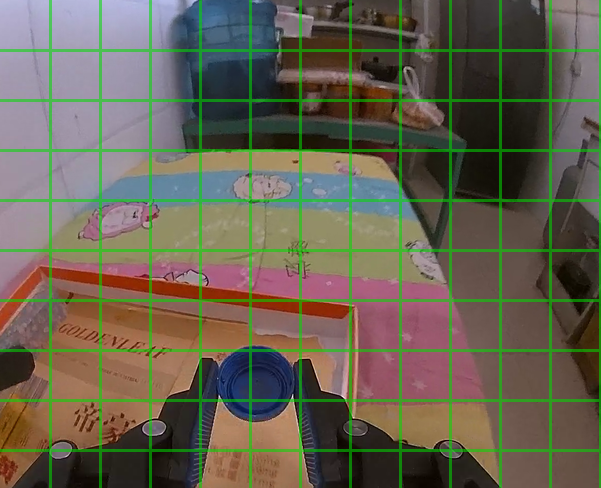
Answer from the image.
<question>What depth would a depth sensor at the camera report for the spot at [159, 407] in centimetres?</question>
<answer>About 16.4 cm.</answer>
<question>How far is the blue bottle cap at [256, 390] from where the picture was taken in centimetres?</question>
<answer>About 11.4 cm.</answer>
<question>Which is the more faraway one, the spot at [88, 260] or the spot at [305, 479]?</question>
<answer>The spot at [88, 260].</answer>
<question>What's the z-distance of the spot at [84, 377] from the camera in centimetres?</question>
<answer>About 17.3 cm.</answer>
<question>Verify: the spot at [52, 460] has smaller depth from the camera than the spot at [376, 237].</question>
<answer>Yes.</answer>
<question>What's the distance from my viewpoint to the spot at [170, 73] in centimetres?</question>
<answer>About 70.4 cm.</answer>
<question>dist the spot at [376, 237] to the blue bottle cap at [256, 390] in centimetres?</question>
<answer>About 26.9 cm.</answer>
